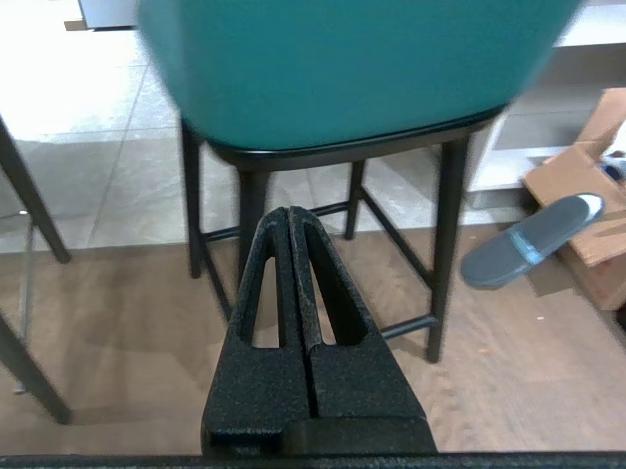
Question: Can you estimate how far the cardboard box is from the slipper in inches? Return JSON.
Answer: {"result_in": 6.2}

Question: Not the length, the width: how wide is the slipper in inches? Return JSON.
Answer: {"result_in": 3.8}

